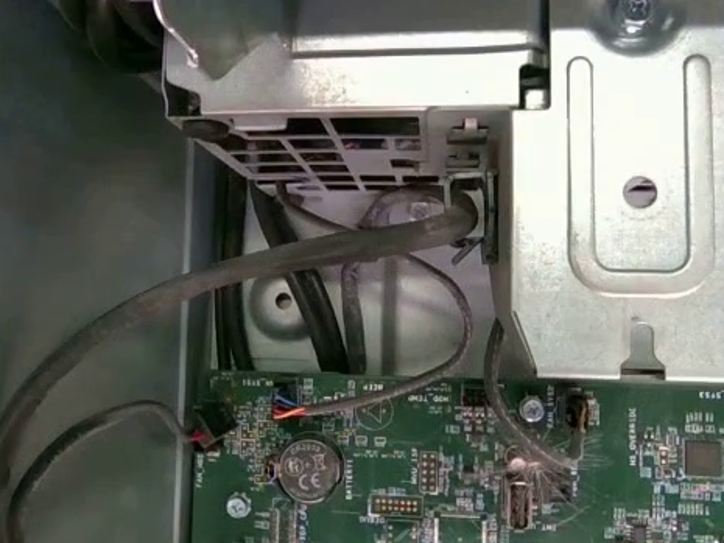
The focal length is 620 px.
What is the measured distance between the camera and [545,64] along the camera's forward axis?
0.410 ft

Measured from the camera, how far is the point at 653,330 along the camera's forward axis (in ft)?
0.380

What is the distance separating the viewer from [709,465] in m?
0.189

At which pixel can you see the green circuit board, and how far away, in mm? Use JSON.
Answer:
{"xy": [673, 518], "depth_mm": 189}

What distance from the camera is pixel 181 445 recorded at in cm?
20.0

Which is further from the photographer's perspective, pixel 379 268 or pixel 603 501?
pixel 379 268

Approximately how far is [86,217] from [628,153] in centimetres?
12.1

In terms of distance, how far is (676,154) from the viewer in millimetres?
117

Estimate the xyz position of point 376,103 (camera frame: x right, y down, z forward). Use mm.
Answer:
(3, -35, 128)

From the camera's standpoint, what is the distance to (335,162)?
0.573ft

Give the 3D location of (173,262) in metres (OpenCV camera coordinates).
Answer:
(-0.060, -0.003, 0.197)

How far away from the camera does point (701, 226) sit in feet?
0.380

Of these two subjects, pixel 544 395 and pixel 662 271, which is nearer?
pixel 662 271

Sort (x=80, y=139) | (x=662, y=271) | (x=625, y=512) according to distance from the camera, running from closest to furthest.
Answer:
1. (x=662, y=271)
2. (x=80, y=139)
3. (x=625, y=512)

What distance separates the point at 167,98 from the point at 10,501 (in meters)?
0.087

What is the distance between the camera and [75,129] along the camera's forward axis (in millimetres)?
142

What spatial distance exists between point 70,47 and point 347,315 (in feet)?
0.395

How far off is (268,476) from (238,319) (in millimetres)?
56
